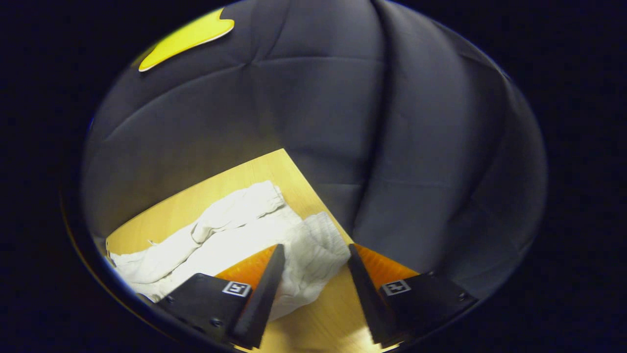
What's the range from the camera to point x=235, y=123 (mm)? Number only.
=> 249
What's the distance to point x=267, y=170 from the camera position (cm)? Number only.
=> 30.2
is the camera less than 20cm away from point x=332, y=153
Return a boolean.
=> false
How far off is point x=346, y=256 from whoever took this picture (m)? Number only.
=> 0.115
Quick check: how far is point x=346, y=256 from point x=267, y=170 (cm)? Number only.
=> 24.2
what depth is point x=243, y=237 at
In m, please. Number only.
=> 0.157
